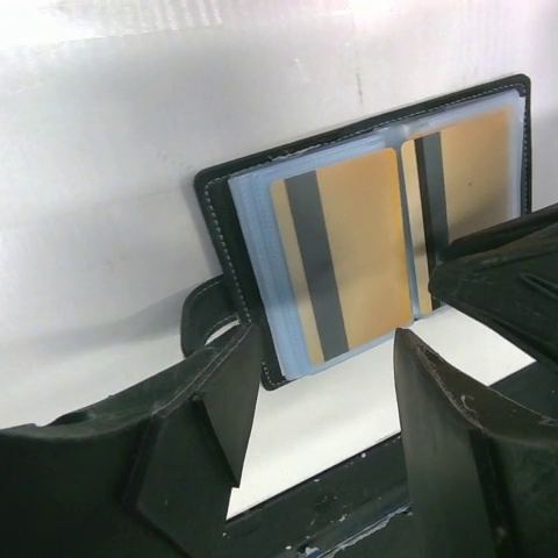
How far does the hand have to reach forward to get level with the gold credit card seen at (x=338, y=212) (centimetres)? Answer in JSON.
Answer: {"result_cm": 4.8}
